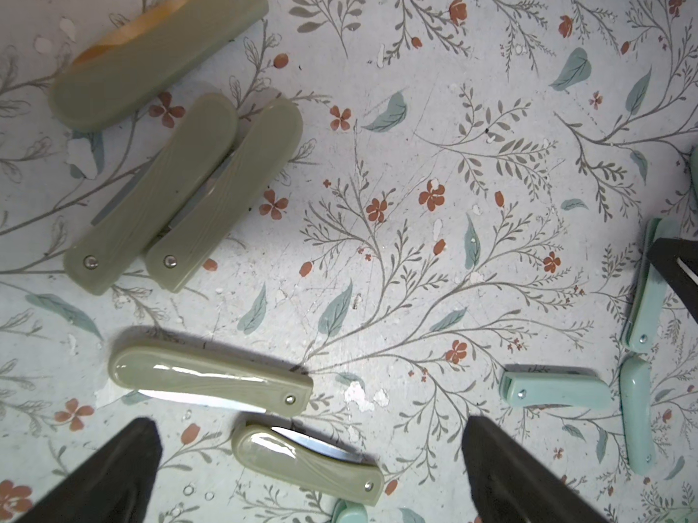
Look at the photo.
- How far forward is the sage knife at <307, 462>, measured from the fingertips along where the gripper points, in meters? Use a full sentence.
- Ignoring sideways offset, the sage knife at <307, 462> is ahead of the fingertips along the gripper's pointing direction by 0.052 m.
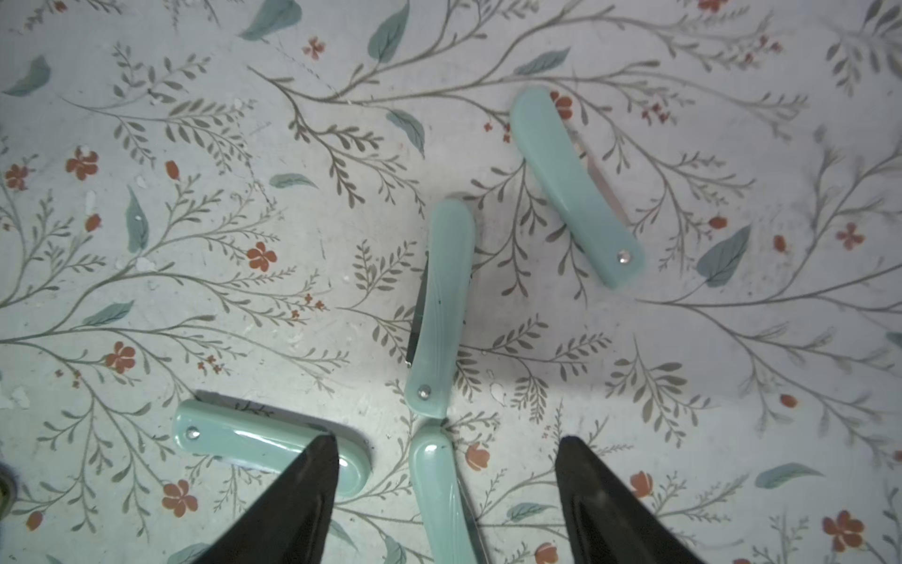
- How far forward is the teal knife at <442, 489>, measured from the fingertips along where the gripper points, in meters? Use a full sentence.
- Ignoring sideways offset, the teal knife at <442, 489> is ahead of the fingertips along the gripper's pointing direction by 0.033 m.
